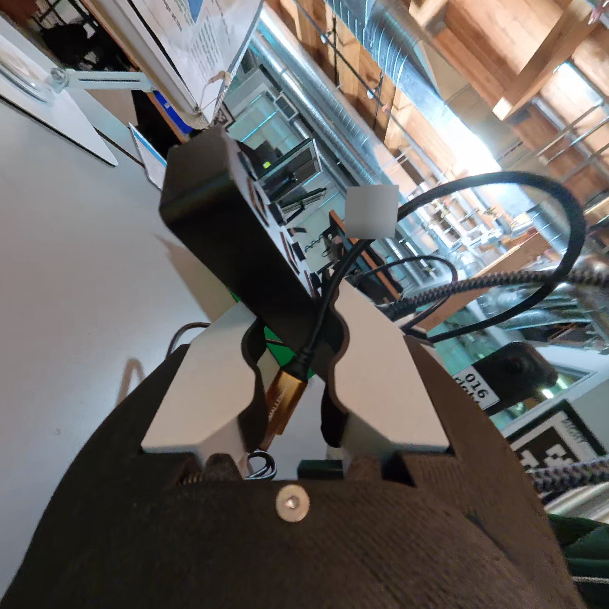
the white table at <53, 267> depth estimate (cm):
17.9
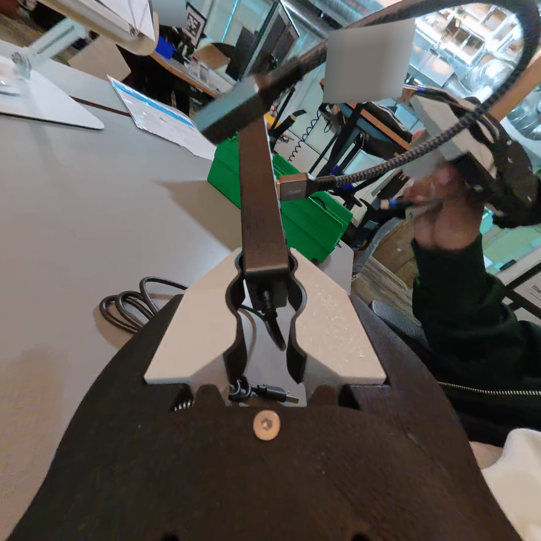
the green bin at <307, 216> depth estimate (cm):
39.1
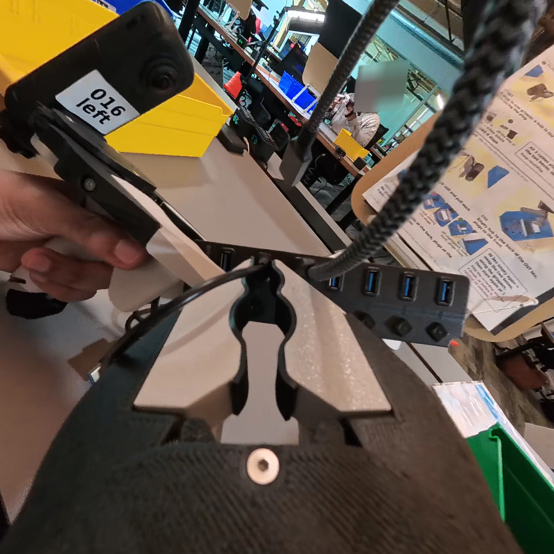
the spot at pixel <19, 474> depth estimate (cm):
13.8
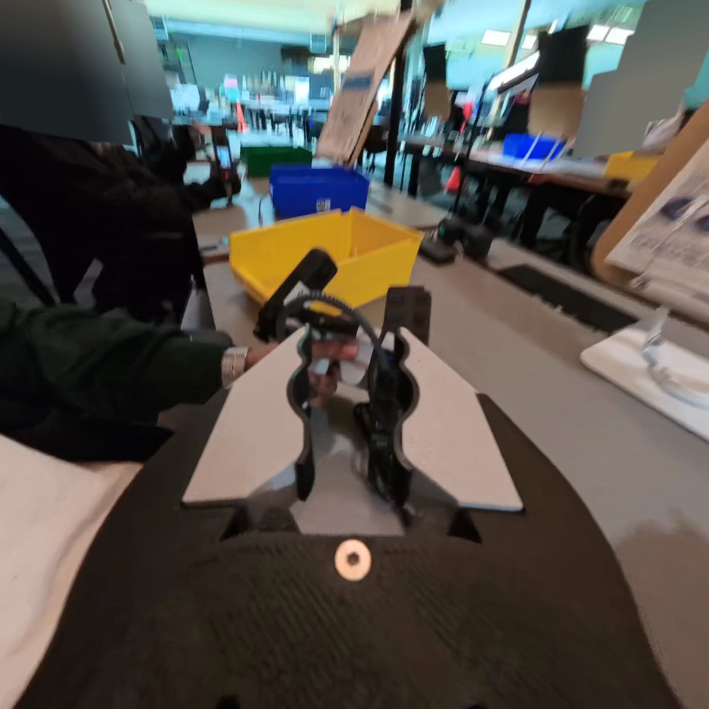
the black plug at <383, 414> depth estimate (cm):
27.9
